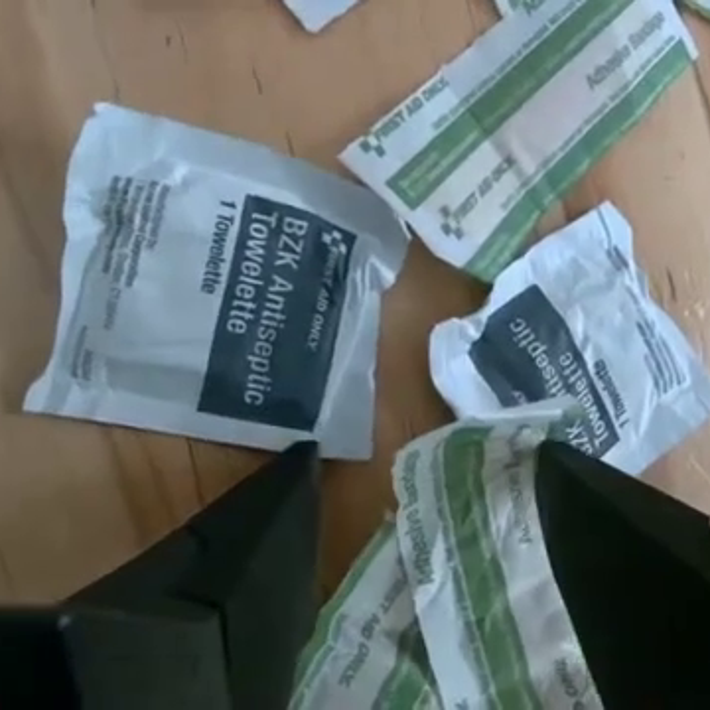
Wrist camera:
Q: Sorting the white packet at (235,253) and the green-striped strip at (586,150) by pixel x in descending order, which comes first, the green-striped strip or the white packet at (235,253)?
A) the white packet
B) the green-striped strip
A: B
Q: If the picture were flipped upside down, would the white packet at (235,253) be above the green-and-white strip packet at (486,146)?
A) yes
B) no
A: A
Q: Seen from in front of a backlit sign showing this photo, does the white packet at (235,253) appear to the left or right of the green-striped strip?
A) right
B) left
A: B
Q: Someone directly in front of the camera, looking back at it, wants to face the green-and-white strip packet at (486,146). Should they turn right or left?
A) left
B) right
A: A
